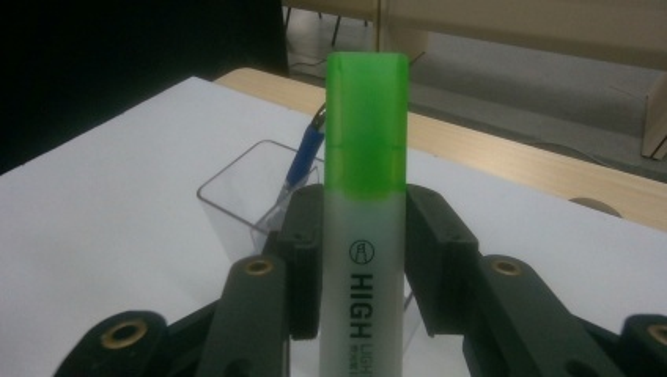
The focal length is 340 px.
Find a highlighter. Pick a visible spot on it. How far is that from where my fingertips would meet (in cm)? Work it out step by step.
Where the fingertips would meet: pixel (360, 208), depth ≈ 11.2 cm
Highlighter: pixel (367, 74), depth ≈ 8.1 cm
Forward = object depth - fingertip depth = 8.1 - 11.2 = -3.1 cm
Right of the fingertips ≈ -0.1 cm
Down from the fingertips ≈ -3.3 cm
Total distance = √(forward² + right² + down²) = √((-3.1)² + (-0.1)² + (-3.3)²) = 4.5 cm
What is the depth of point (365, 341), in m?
0.080
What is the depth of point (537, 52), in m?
2.044
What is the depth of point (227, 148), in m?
0.392
